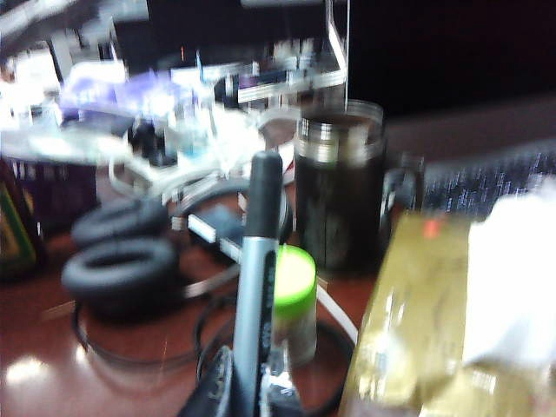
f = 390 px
(1) Taking depth into account, what's the distance between the point at x=49, y=196 and the point at x=308, y=95? Roughly is fine. Don't use digits.
Solution: six hundred eleven millimetres
(2) How far away does the point at x=308, y=95 sit from the point where this was shot? Roughly is fine. Don't use digits.
Solution: nine hundred seventeen millimetres
(3) What's the distance to the point at x=370, y=221 from the camera position? Roughly is fine. Don't use digits.
Solution: three hundred sixty-two millimetres
(4) Let me know the depth of the point at x=49, y=196. Roughly is fine. Don't use digits.
Solution: four hundred seventy millimetres
